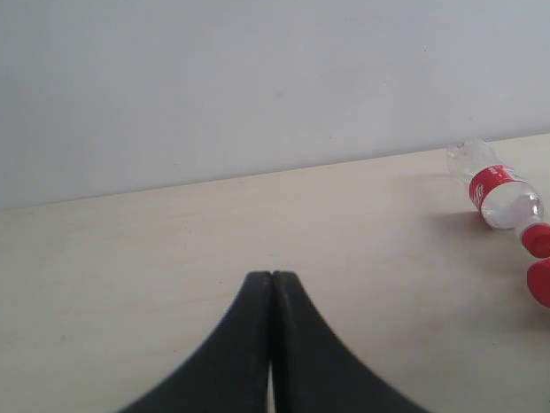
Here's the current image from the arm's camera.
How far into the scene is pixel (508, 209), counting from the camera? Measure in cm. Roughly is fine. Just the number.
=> 48
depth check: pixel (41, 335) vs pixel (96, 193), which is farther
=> pixel (96, 193)
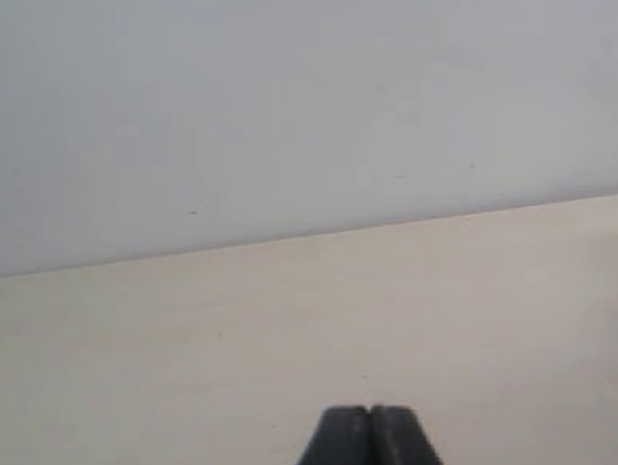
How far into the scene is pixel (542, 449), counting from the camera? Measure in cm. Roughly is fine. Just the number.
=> 42
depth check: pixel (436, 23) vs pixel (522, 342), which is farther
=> pixel (436, 23)
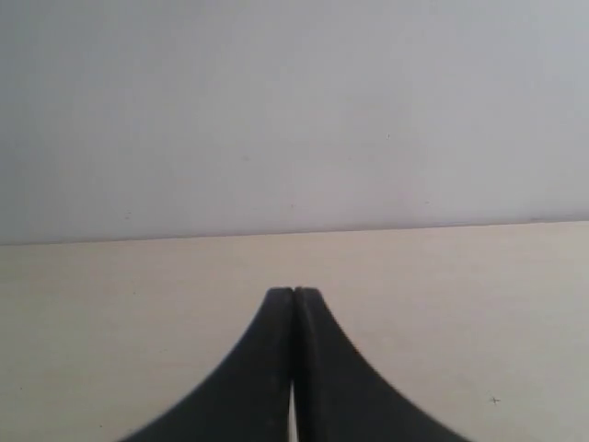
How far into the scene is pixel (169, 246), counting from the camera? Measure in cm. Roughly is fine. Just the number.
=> 67
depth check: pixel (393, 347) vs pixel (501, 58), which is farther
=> pixel (501, 58)
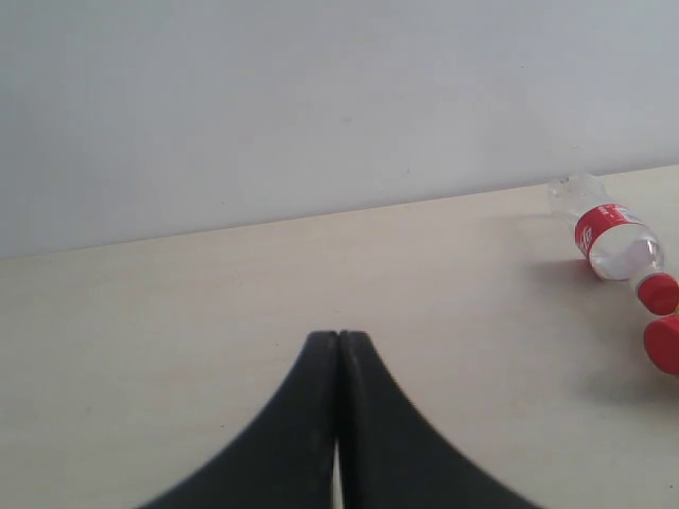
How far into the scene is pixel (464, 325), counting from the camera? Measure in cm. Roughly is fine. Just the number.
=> 47
